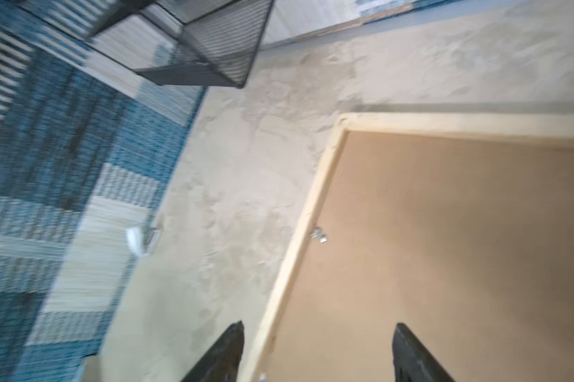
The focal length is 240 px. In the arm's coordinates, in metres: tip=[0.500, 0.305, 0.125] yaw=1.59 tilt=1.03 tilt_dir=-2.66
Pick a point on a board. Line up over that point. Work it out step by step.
Board: pixel (475, 253)
Spot straight below the gripper: (400, 328)
Error right in the image ≈ 0.057 m
Error up in the image ≈ 0.043 m
Image right, in the arm's axes = (cos(yaw), sin(yaw)) = (cos(1.59), sin(1.59)) = (-0.019, 1.000)
Image up, in the arm's axes = (-sin(yaw), cos(yaw)) = (-1.000, -0.019)
Move = error right × image right + error up × image up = 0.057 × (-0.019, 1.000) + 0.043 × (-1.000, -0.019) = (-0.044, 0.056) m
Goal = tip + move = (0.500, 0.305) + (-0.044, 0.056) = (0.456, 0.361) m
Length of the move = √((-0.044)² + 0.056²) = 0.071 m
Lined up to begin with (within 0.02 m)? 0.071 ≥ 0.02, so no
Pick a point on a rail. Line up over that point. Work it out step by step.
Rail: pixel (493, 123)
Spot straight below the gripper: (400, 328)
Error right in the image ≈ 0.088 m
Error up in the image ≈ 0.126 m
Image right, in the arm's axes = (cos(yaw), sin(yaw)) = (cos(1.59), sin(1.59)) = (-0.019, 1.000)
Image up, in the arm's axes = (-sin(yaw), cos(yaw)) = (-1.000, -0.019)
Move = error right × image right + error up × image up = 0.088 × (-0.019, 1.000) + 0.126 × (-1.000, -0.019) = (-0.128, 0.086) m
Goal = tip + move = (0.500, 0.305) + (-0.128, 0.086) = (0.372, 0.391) m
Length of the move = √((-0.128)² + 0.086²) = 0.154 m
Lined up to begin with (within 0.02 m)? 0.154 ≥ 0.02, so no
